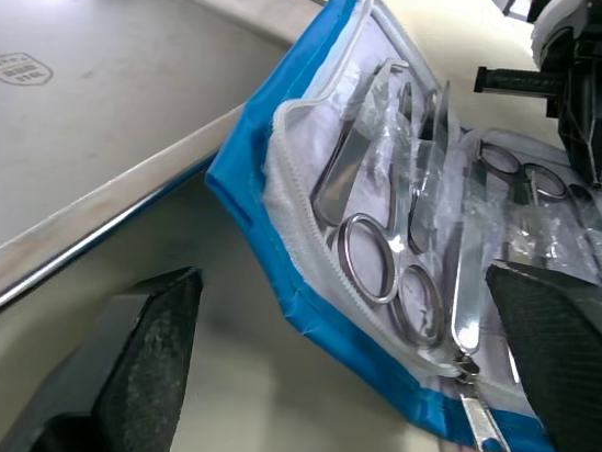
### Looking at this photo, what's the depth of the surface at (440,202)?
~15.2 cm

### Which of the surface at (402,131) or the instruments seen at (392,269) is the shorter distance from the camera?
the instruments seen at (392,269)

